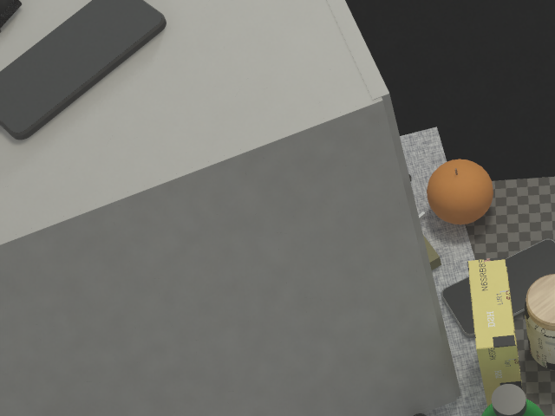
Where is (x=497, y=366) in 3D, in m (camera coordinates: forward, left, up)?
(1.075, -0.213, -0.154)

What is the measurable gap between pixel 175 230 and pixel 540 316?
1.483ft

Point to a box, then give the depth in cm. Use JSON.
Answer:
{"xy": [493, 324], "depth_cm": 105.8}

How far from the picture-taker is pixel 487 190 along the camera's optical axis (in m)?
1.290

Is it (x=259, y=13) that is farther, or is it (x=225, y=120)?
(x=259, y=13)

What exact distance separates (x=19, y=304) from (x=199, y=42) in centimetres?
25.1

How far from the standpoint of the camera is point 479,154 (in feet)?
5.864

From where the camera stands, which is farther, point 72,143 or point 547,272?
point 547,272

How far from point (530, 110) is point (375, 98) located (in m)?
0.940

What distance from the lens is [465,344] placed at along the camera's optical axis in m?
1.242

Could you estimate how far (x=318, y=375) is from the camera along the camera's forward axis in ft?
3.552

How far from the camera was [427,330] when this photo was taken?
42.23 inches

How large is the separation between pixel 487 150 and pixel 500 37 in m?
0.261

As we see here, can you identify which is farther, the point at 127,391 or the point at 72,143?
the point at 127,391

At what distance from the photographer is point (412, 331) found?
1066 millimetres

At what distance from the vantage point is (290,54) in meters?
0.850

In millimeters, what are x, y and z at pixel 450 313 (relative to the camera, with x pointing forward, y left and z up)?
(1266, -198, -120)

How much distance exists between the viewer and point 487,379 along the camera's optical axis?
3.604ft
